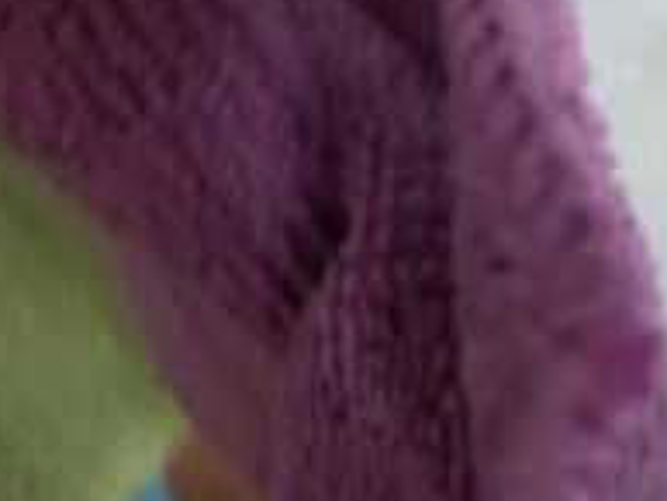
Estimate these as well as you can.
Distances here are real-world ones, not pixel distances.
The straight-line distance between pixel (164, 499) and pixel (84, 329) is 2.7 inches.
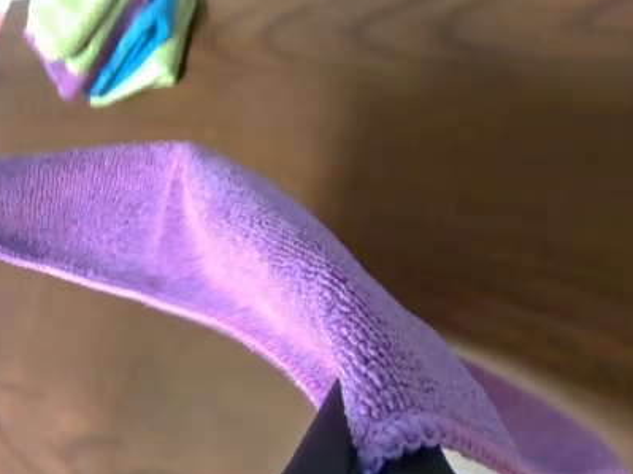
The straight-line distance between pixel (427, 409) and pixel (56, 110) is 30.8 inches.
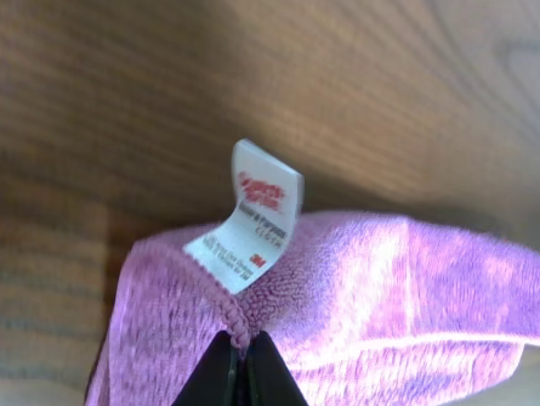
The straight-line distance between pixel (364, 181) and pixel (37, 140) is 6.3 inches.
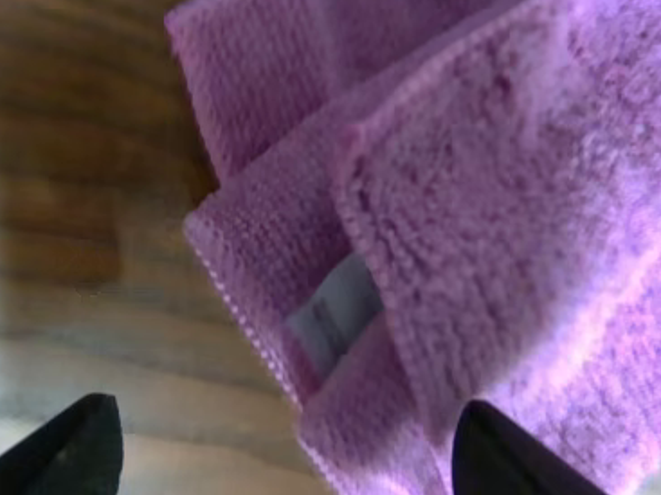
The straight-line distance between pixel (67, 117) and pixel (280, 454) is 3.6 inches.
